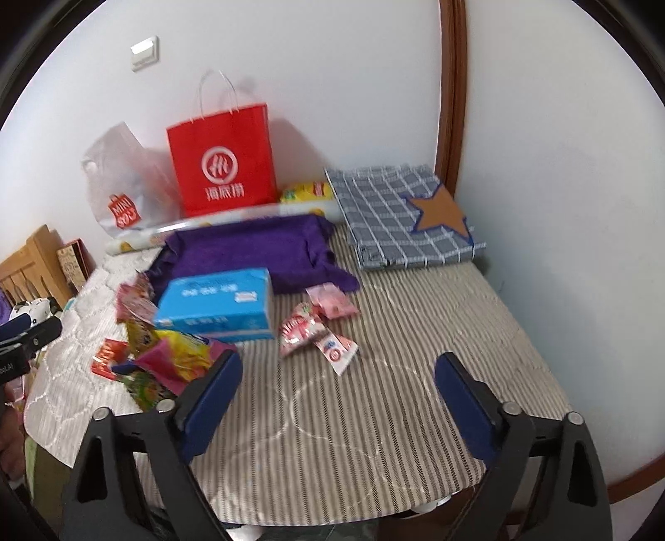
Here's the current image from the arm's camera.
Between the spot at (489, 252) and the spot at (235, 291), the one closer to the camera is the spot at (235, 291).
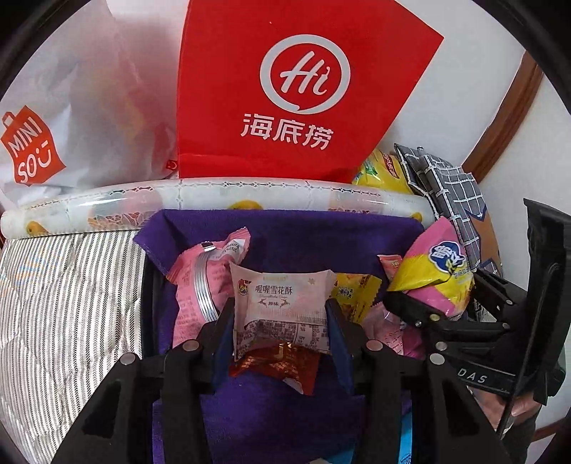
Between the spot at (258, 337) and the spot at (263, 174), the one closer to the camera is the spot at (258, 337).
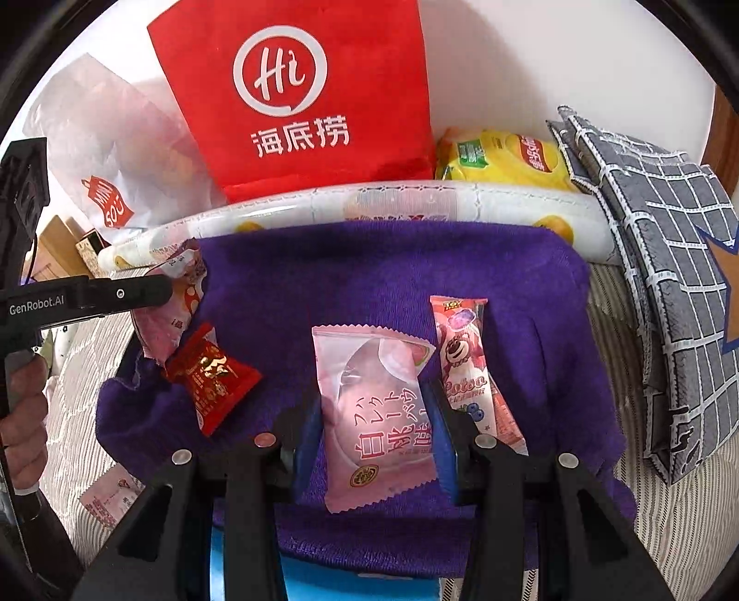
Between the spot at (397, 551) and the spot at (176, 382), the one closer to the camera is the spot at (397, 551).
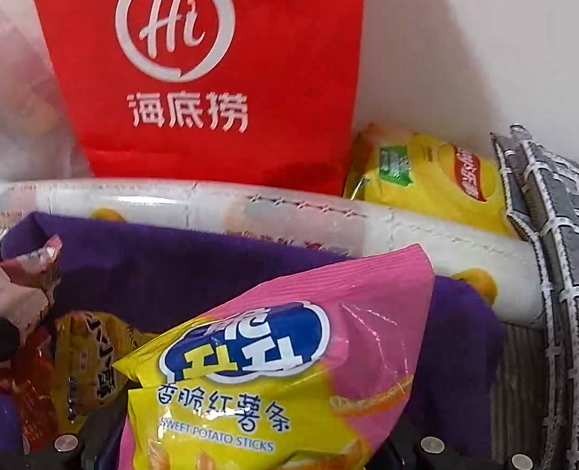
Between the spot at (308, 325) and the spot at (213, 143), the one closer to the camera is the spot at (308, 325).
